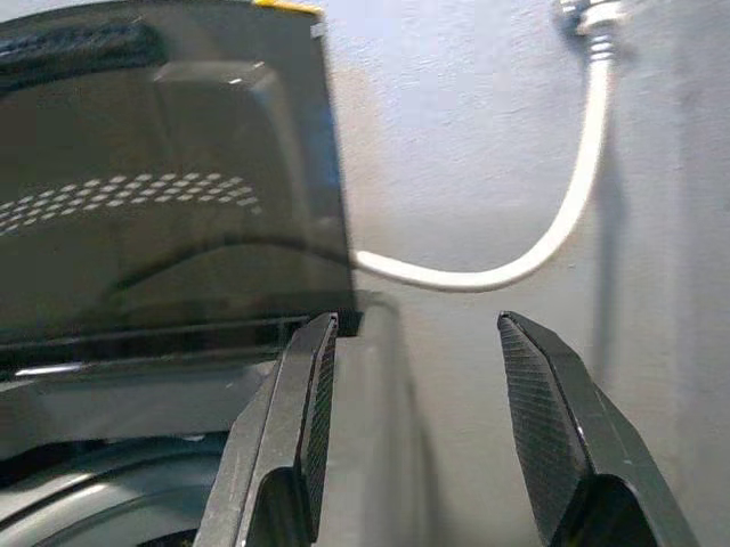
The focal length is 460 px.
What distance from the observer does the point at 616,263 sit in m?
0.530

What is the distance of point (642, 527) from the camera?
0.206ft

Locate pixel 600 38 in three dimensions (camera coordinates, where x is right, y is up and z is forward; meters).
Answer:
(0.222, 0.215, 0.434)

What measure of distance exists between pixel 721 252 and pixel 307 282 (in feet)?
1.338

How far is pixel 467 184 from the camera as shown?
0.532 metres

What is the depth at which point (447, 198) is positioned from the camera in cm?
53.8

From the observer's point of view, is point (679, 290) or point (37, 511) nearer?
point (37, 511)

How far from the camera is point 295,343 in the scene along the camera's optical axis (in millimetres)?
95

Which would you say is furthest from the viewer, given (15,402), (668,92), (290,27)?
(668,92)

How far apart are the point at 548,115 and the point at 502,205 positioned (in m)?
0.108

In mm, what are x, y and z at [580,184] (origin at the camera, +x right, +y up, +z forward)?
(188, 71, 403)

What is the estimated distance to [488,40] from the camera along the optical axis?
495 mm

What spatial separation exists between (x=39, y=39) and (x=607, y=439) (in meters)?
0.483

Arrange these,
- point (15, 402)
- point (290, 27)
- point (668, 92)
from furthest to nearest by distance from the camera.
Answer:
point (668, 92) → point (15, 402) → point (290, 27)

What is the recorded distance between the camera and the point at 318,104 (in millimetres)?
368

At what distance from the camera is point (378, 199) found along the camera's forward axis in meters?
0.545

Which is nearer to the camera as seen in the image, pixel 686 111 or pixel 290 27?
pixel 290 27

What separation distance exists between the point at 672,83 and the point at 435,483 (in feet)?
1.813

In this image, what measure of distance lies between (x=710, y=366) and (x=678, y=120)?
0.264m

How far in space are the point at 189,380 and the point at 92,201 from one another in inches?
7.23

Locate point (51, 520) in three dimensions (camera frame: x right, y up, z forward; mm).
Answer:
(-307, -250, 448)

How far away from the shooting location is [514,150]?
1.701 ft

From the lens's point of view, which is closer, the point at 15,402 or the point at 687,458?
the point at 15,402
